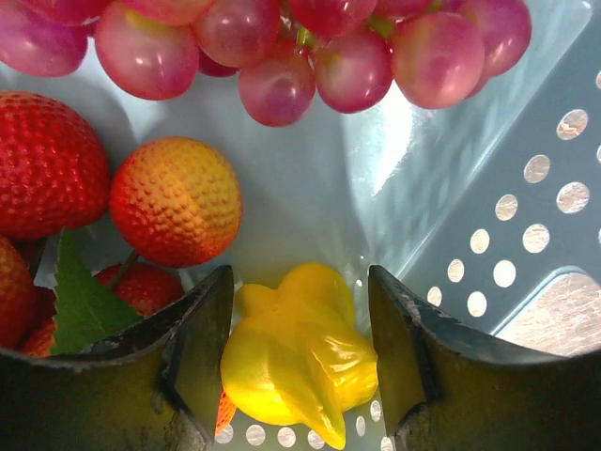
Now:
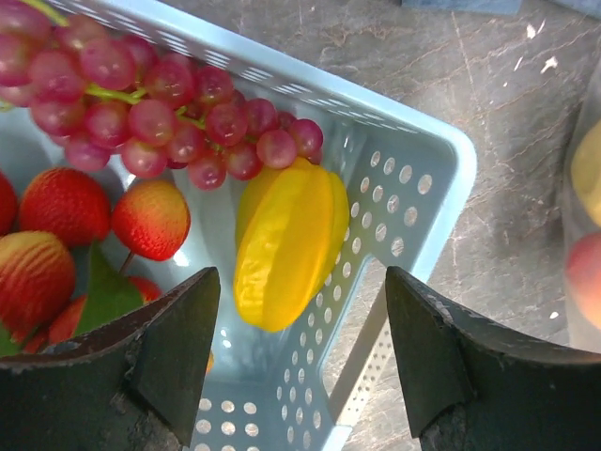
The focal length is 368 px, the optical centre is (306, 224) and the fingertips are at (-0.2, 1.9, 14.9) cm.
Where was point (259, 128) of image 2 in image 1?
[405, 2]
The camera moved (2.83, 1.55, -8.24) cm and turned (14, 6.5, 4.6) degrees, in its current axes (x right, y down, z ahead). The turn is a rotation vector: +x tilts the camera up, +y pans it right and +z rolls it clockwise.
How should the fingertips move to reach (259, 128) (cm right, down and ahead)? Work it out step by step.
Match in image 1: (405, 2)
Lens distortion: small
Corrected for the turn = (405, 2) rotated by (-14, -6.5, -4.6) degrees = (341, 109)
Shift in x = 341 - 259 = 82 px
Pixels from centre = 341 - 306 = 35 px
Depth = (focal length · move right - pixels from centre · move ahead) / shift = (368 · 2.83 - 35 · (-8.24)) / 82 = (1041.44 - (-288.4)) / 82 = 1329.84 / 82 = 16.2 cm
Right of the camera = (x - centre x) · depth / focal length = (259 - 306) · 16.2 / 368 = -2.1 cm
Down from the camera = (y - centre y) · depth / focal length = (128 - 224) · 16.2 / 368 = -4.2 cm
From the fingertips = (right, down, depth) - fingertips = (-2.1, -4.2, 16.2) - (-0.2, 1.9, 14.9) = (-1.9, -6.1, 1.3) cm
Would the fingertips close on that exact spot? no
